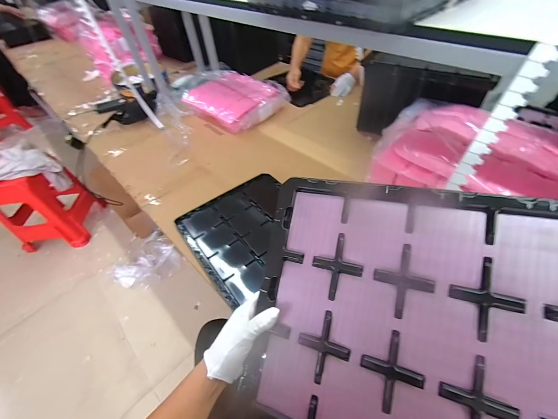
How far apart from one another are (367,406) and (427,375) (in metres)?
0.080

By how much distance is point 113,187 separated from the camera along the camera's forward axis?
147.1cm

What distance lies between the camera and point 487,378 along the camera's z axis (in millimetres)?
270

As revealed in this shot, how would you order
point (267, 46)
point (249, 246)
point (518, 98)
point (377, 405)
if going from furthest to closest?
1. point (267, 46)
2. point (249, 246)
3. point (518, 98)
4. point (377, 405)

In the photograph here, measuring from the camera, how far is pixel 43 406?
3.665 feet

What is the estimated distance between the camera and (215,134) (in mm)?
1105

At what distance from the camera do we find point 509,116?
0.390 m

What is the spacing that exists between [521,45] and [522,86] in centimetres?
5.4

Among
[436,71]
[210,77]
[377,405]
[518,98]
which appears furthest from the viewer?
[210,77]

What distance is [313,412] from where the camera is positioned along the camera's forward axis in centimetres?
32.9

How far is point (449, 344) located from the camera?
0.946 feet

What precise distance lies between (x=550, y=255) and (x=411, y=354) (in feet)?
0.586

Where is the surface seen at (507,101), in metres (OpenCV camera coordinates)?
(0.335, -0.159, 0.383)

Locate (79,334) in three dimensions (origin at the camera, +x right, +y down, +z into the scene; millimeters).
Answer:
(-968, 604, 1264)

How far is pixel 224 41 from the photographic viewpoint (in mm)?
1402

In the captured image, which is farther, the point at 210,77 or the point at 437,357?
the point at 210,77

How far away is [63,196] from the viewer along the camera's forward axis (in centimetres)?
172.3

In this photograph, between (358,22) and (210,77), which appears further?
(210,77)

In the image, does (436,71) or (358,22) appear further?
(436,71)

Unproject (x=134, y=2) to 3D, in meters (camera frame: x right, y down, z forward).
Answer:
(-0.590, -0.843, 1.064)

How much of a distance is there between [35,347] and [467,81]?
2003 millimetres

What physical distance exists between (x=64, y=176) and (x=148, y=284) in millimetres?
894

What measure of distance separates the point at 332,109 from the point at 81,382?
1.680 meters
